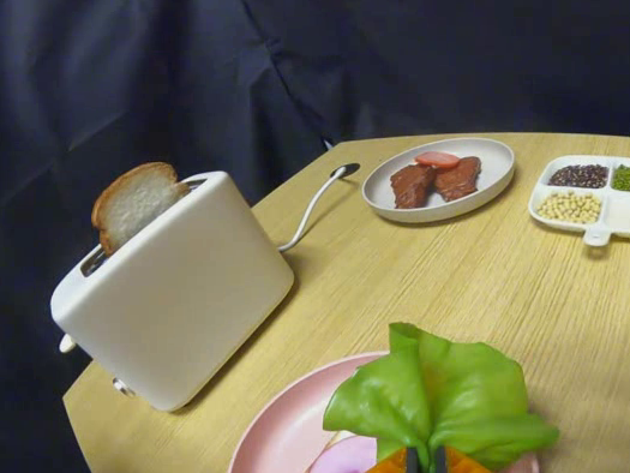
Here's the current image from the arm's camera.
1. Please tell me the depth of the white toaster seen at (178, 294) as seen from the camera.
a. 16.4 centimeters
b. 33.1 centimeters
b.
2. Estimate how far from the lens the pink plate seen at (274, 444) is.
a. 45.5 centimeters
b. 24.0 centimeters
b.
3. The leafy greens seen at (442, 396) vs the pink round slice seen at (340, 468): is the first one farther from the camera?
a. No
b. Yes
a.
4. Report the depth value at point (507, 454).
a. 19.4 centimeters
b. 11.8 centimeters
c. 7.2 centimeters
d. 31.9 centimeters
b.
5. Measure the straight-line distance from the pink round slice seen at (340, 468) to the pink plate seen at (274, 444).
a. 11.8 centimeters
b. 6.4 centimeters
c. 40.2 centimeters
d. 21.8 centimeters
b.
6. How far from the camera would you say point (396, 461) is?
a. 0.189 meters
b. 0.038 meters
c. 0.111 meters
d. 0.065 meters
c.
